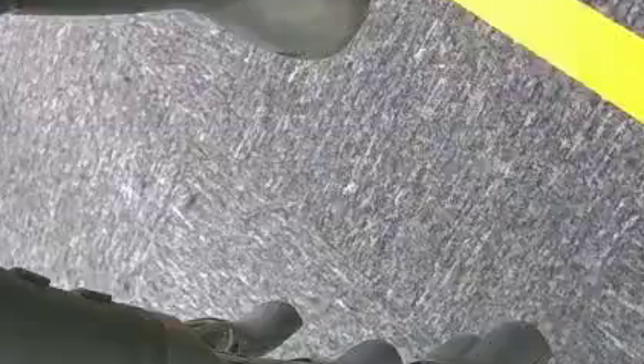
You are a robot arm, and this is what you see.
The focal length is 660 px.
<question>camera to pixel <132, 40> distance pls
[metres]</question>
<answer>Looks like 0.97 metres.</answer>
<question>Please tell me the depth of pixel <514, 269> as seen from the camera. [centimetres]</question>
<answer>The camera is 65 centimetres from pixel <514, 269>.</answer>
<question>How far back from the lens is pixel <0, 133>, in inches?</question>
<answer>The depth is 47 inches.</answer>
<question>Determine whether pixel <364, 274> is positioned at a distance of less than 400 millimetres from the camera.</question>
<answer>No</answer>
